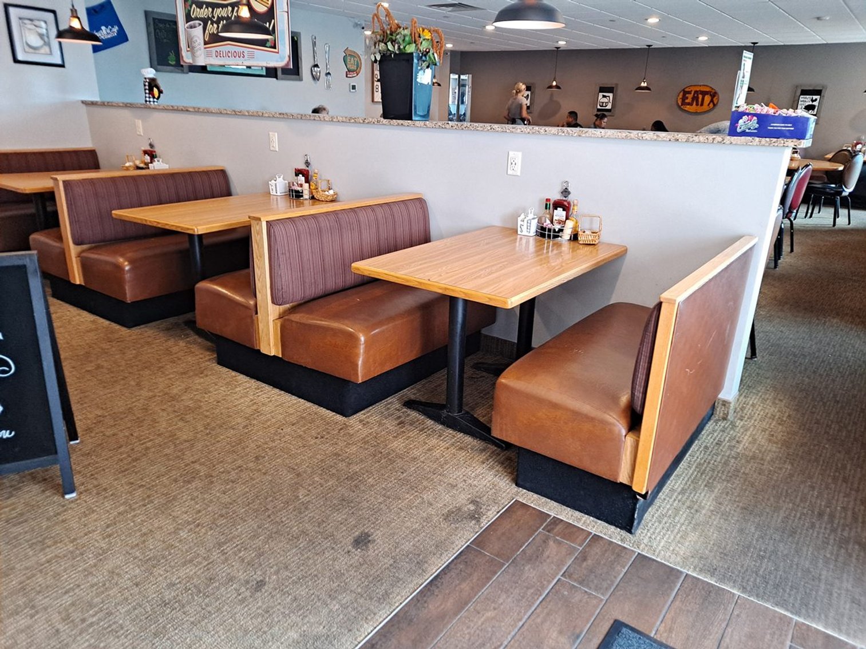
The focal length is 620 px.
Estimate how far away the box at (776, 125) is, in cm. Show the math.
Opposite edges: (729, 123), (813, 129)
Real span: about 36.5 cm
Apparent span = sqrt((813 - 729)^2 + (129 - 123)^2) = 84 px
Depth = focal length * real span / apparent span = 620 * 36.5 / 84 = 269.4 cm
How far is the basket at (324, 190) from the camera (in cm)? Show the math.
Opposite edges: (311, 192), (337, 192)
Real span: about 17.4 cm
Apparent span = 337 - 311 = 26 px
Depth = focal length * real span / apparent span = 620 * 17.4 / 26 = 414.9 cm
